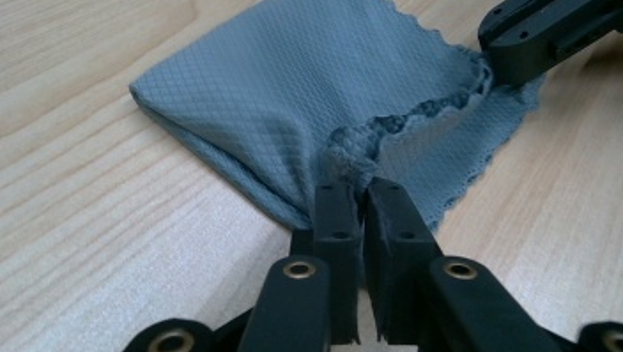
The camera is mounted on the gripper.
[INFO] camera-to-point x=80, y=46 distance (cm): 15.7
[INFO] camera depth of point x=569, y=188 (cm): 14.3
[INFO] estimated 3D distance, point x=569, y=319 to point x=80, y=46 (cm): 20.2
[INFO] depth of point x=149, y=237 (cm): 11.5
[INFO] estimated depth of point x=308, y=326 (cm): 5.5
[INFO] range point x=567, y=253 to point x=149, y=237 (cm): 13.6
